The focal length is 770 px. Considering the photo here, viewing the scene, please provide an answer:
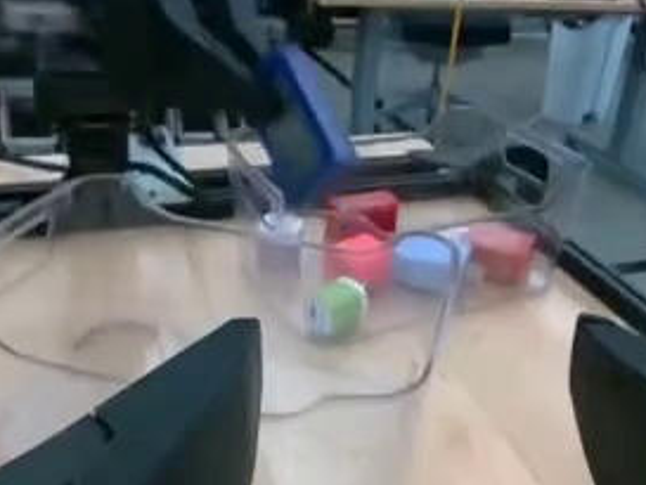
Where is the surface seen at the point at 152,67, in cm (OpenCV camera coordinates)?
(-7.3, -7.5, 32.6)

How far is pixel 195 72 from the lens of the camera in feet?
1.05

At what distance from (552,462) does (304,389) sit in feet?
0.51

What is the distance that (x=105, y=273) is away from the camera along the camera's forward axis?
59.5 centimetres

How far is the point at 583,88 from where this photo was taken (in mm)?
3554

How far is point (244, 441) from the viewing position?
9.3 centimetres

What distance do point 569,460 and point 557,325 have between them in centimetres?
14.7

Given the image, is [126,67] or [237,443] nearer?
[237,443]

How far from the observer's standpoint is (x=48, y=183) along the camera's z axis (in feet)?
2.29

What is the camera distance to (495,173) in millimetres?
762

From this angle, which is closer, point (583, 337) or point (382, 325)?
point (583, 337)

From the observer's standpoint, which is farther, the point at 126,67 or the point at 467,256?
the point at 467,256

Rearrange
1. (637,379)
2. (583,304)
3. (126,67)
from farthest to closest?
1. (583,304)
2. (126,67)
3. (637,379)

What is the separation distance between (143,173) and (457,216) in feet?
0.97

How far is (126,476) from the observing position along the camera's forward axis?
2.47 inches

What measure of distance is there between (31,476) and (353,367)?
450mm

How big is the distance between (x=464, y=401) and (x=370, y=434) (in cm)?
7.2

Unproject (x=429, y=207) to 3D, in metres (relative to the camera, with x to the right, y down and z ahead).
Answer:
(0.105, -0.035, 0.750)

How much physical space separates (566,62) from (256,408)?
373.0cm

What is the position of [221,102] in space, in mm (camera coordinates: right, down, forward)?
(-42, -58, 318)

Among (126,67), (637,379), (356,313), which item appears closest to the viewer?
(637,379)

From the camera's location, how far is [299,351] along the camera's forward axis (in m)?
0.52

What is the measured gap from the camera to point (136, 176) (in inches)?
25.89
